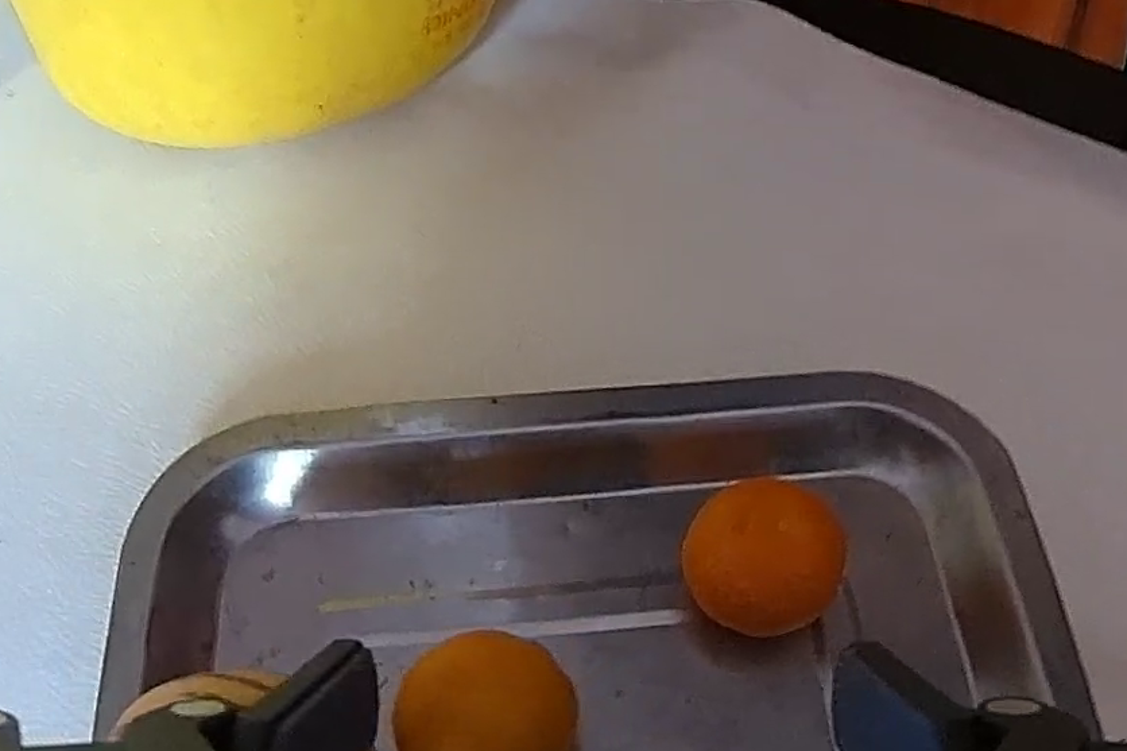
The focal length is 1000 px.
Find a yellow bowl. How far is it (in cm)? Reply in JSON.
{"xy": [283, 26], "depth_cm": 25.1}
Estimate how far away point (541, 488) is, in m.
0.231
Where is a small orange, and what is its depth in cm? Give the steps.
Pixel: (763, 544)
Endpoints: (682, 557), (845, 557)
Span in the image = 845 − 682 = 163 px
Real span ≈ 3.3 cm
Distance from the camera = focal length × real span ÷ span in the image = 1000 × 3.3 ÷ 163 = 20.2 cm
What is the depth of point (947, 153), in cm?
33.6
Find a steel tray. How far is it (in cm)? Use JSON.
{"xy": [530, 514], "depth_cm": 22.8}
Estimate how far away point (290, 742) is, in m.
0.106
